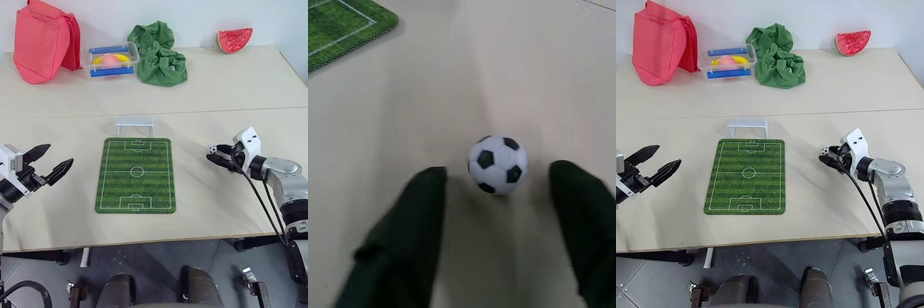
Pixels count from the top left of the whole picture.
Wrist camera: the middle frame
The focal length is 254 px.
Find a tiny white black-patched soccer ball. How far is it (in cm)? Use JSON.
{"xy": [496, 164], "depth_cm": 8.7}
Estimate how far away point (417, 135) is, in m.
0.119
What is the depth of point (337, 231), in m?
0.094
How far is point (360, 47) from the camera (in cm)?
16.0
